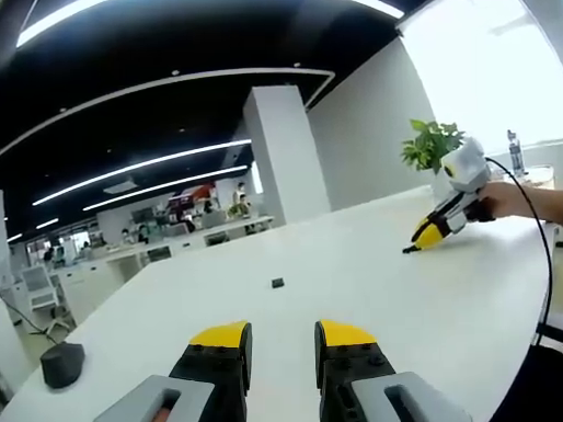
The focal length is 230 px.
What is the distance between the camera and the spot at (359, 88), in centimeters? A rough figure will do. The depth is 281 centimeters.
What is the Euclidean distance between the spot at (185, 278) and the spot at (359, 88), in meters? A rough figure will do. 3.26 meters
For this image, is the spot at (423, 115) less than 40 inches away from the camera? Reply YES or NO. NO.
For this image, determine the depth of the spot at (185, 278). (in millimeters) About 539 millimeters.
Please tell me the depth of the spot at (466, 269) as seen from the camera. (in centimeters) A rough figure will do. It's about 22 centimeters away.
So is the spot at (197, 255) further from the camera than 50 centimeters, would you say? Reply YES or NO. YES.
